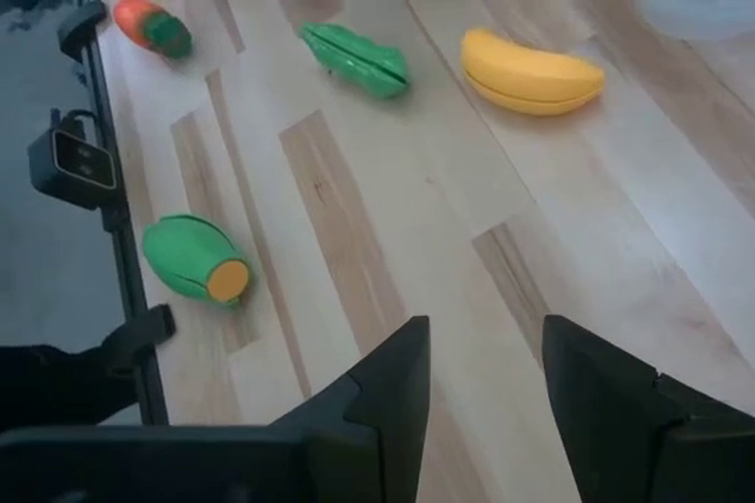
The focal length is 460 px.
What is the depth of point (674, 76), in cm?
26.4
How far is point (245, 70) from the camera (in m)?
0.37
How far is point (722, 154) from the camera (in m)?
0.24
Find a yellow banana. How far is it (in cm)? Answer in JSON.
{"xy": [541, 83], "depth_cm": 25.6}
